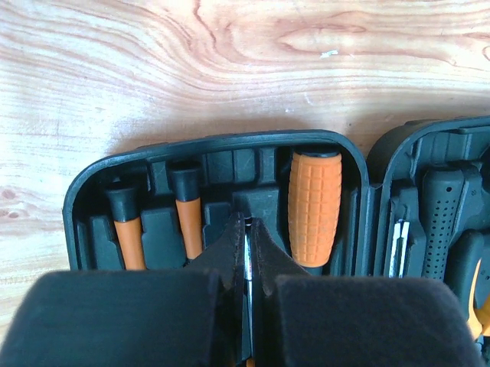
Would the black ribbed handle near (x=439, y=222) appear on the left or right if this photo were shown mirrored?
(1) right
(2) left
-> 2
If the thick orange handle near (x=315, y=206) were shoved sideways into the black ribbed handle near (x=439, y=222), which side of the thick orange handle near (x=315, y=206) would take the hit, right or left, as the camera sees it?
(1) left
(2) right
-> 2
